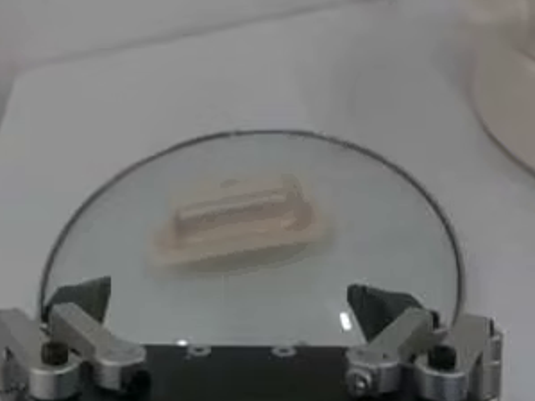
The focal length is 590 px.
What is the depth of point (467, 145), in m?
0.466
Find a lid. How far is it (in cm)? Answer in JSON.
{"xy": [235, 231], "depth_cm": 38.0}
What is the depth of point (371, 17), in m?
0.656
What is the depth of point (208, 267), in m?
0.401
